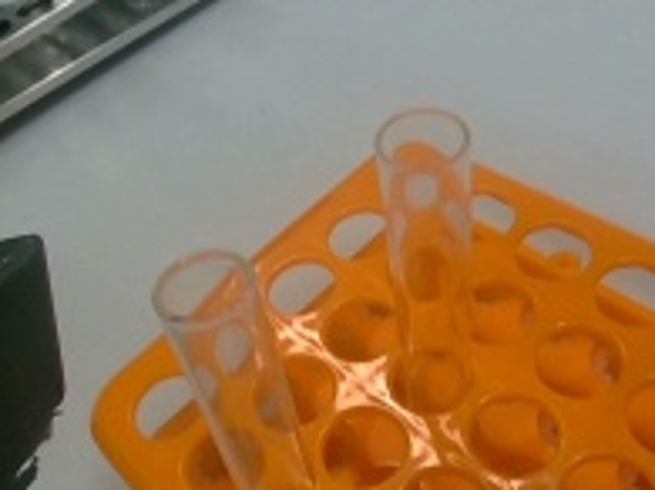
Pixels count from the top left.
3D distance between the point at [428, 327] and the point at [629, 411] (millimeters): 46
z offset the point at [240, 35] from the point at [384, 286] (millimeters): 193
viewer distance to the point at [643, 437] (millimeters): 146
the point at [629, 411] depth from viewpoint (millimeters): 148
